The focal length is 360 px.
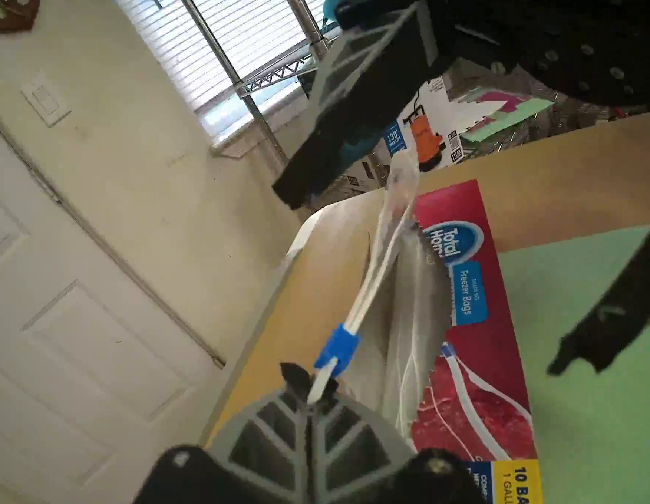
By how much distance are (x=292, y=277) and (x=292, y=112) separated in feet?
2.622

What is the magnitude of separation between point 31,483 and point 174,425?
52.9 cm

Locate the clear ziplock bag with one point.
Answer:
[408,317]

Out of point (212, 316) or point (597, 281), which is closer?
point (597, 281)

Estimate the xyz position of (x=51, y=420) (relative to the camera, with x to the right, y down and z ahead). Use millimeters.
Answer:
(-855, 511, 954)

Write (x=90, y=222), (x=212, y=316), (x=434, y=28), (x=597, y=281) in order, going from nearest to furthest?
1. (x=434, y=28)
2. (x=597, y=281)
3. (x=90, y=222)
4. (x=212, y=316)

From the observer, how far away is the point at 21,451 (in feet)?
2.982

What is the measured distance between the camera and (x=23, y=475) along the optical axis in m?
0.917

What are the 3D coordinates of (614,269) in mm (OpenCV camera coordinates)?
(214, 9, 246)

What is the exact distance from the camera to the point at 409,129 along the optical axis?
2.540 ft

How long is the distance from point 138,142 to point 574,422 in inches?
40.94

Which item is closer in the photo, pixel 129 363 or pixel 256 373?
pixel 256 373

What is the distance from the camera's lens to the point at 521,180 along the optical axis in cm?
39.1

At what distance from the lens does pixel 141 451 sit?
3.719 ft

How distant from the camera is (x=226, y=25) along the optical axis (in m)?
1.045

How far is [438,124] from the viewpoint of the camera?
0.806m

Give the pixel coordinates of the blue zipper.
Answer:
(335,347)

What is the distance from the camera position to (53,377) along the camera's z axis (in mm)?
941

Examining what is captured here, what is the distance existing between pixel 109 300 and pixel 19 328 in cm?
26.3
